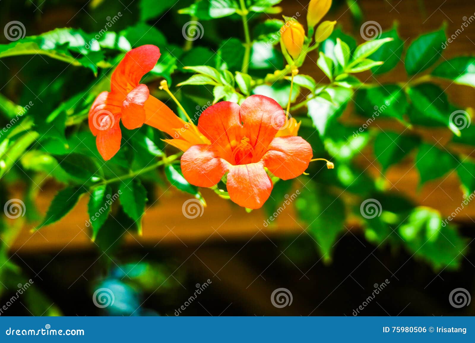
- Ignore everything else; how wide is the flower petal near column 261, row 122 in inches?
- ~0.8 in
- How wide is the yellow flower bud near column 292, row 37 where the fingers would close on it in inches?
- ~0.5 in
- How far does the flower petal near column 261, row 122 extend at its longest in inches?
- ~1.1 in
